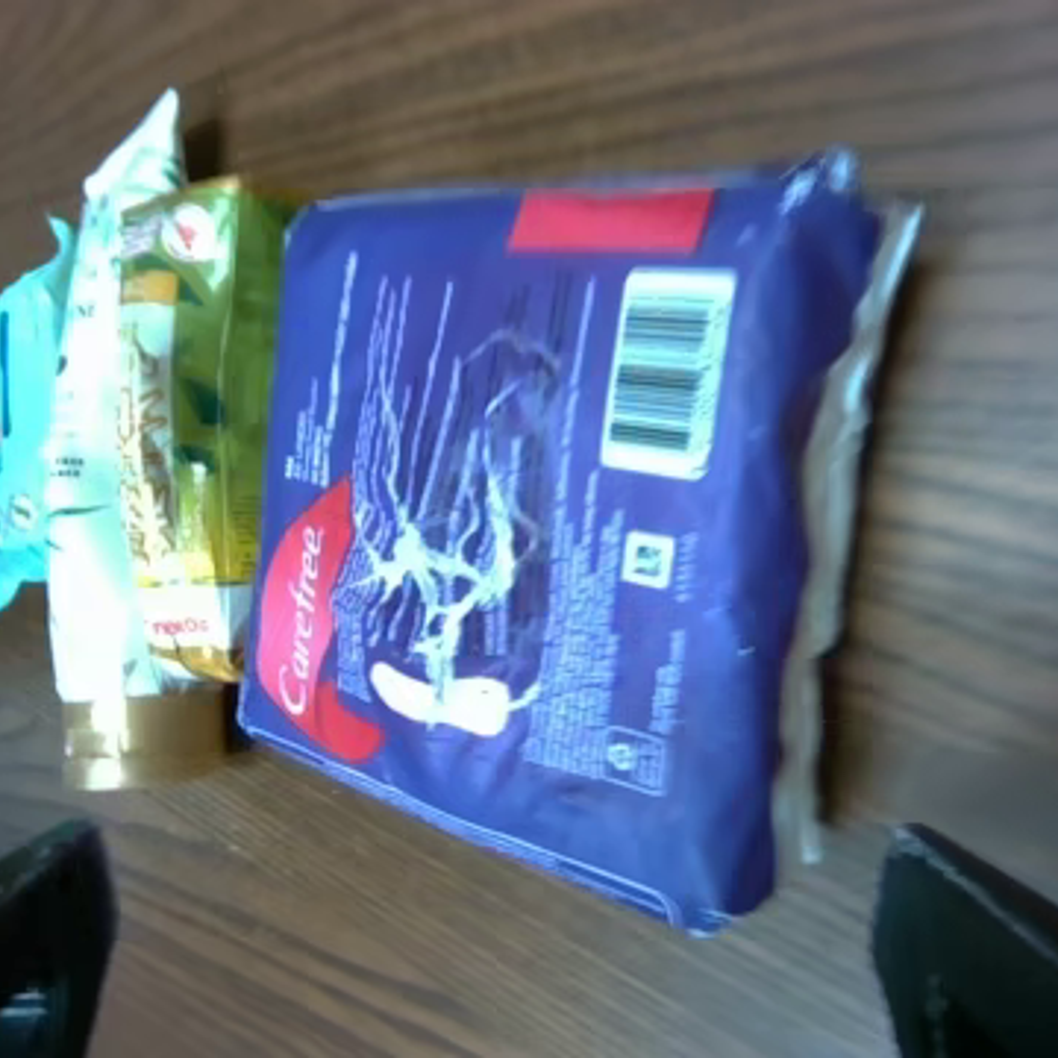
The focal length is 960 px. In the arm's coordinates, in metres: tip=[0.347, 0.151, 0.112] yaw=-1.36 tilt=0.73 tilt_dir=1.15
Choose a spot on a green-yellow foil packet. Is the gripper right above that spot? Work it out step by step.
Green-yellow foil packet: pixel (198, 265)
Going straight down, the gripper lands at: (752, 731)
Gap right in the image ≈ -0.151 m
Gap up in the image ≈ 0.097 m
Image right, in the arm's axes = (cos(yaw), sin(yaw)) = (cos(-1.36), sin(-1.36)) = (0.209, -0.978)
Image up, in the arm's axes = (-sin(yaw), cos(yaw)) = (0.978, 0.209)
Move = gap right × image right + gap up × image up = -0.151 × (0.209, -0.978) + 0.097 × (0.978, 0.209) = (0.063, 0.168) m
Goal = tip + move = (0.347, 0.151) + (0.063, 0.168) = (0.410, 0.319) m
Length of the move = √(0.063² + 0.168²) = 0.179 m
Lined up (within 0.02 m)? 0.179 ≥ 0.02, so no
